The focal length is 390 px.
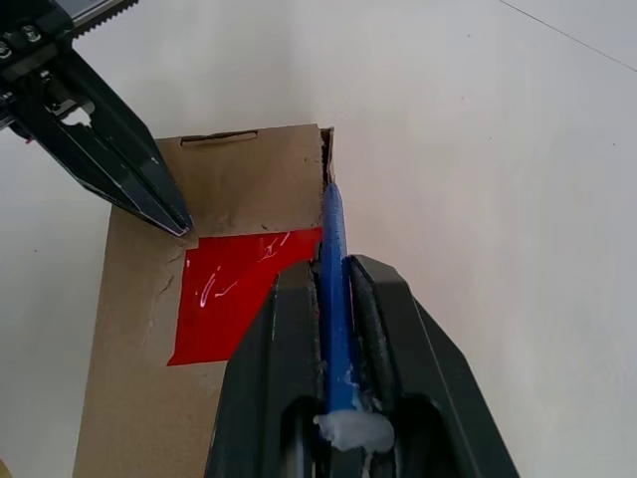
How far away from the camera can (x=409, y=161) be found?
0.725 ft

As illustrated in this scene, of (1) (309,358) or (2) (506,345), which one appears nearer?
(1) (309,358)

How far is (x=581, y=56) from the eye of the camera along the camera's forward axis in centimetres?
23.7

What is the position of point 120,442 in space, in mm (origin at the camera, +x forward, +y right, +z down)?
(122, -60, 64)

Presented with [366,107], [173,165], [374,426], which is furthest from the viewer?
[366,107]

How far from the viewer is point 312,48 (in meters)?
0.257

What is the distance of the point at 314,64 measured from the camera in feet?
0.828

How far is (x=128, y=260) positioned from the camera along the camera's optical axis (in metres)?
0.150

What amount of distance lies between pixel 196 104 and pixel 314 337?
22.4 cm

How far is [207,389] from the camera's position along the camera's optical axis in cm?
12.6

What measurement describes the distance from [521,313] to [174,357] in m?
0.157

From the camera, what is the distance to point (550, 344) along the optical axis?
182 millimetres

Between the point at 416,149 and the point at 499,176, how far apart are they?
0.154ft

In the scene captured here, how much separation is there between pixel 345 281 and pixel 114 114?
0.109m

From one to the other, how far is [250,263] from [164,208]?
0.037 metres

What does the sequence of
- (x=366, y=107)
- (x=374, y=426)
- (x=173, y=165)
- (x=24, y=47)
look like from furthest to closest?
(x=366, y=107)
(x=173, y=165)
(x=24, y=47)
(x=374, y=426)

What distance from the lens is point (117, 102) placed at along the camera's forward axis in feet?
0.459

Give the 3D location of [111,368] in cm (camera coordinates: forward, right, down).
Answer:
(13.2, -6.8, 4.4)

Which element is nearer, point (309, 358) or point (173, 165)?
point (309, 358)

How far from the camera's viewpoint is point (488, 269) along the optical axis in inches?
7.71

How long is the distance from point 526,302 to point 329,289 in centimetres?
15.1

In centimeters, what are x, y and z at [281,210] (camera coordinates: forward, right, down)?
(14.9, -1.2, -1.1)
